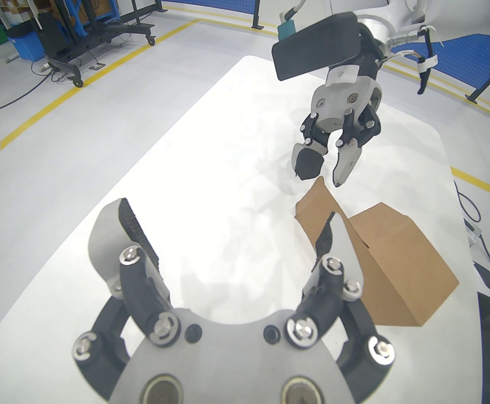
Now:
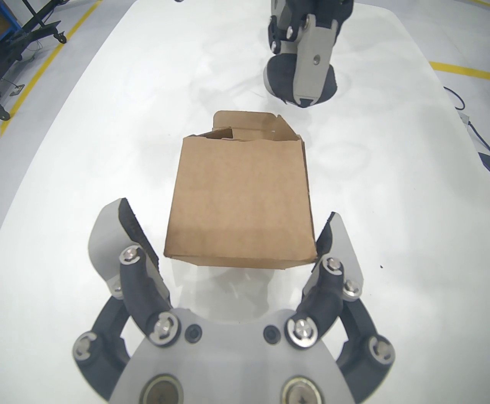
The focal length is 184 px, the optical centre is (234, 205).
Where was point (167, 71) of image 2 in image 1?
[259, 122]
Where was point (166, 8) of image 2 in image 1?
[265, 71]
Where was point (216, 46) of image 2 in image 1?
[297, 117]
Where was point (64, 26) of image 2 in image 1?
[156, 31]
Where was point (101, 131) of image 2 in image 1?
[204, 148]
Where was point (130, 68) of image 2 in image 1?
[232, 109]
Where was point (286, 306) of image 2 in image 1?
hidden
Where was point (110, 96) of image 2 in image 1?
[214, 125]
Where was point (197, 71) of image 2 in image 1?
[280, 130]
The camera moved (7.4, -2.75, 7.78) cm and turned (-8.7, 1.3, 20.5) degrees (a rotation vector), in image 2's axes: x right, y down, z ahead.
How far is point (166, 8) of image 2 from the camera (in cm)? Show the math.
In image 1: (265, 71)
Lens distortion: too large to triangulate
Depth by eye ≈ 35.8 cm
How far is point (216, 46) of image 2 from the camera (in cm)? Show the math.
In image 1: (297, 117)
Lens distortion: too large to triangulate
Depth by eye ≈ 29.4 cm
